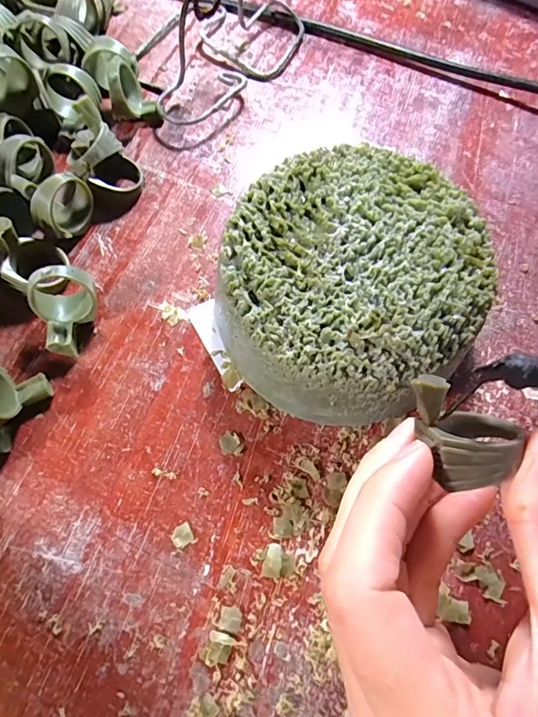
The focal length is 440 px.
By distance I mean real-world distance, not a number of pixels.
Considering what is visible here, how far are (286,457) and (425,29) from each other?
274mm

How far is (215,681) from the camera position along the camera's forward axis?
0.148 meters

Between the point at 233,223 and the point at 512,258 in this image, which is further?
the point at 512,258

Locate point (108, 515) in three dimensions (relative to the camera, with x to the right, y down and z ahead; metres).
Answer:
(-0.061, 0.060, 0.167)

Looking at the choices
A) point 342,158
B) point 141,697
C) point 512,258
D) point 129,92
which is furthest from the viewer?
point 129,92

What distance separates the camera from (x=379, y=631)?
89mm

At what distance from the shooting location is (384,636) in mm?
89

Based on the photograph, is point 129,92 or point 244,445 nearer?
point 244,445

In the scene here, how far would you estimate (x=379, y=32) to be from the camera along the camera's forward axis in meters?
0.266

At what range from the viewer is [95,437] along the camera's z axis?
0.177 meters

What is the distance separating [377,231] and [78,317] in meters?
0.129

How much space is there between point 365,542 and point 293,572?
72 mm

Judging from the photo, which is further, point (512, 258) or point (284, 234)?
point (512, 258)

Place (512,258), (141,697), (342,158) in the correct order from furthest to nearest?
(512,258)
(342,158)
(141,697)

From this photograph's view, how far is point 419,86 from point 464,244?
0.144m

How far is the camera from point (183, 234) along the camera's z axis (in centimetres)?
21.2

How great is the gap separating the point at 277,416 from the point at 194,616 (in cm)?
7.8

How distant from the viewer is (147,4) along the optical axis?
0.889 feet

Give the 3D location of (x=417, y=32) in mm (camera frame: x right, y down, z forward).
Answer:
(90, -198, 267)

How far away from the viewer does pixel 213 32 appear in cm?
26.7

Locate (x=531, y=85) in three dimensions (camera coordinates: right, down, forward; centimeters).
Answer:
(14.2, -14.7, 23.7)

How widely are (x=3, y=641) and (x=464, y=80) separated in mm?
341

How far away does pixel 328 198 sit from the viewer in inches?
6.49
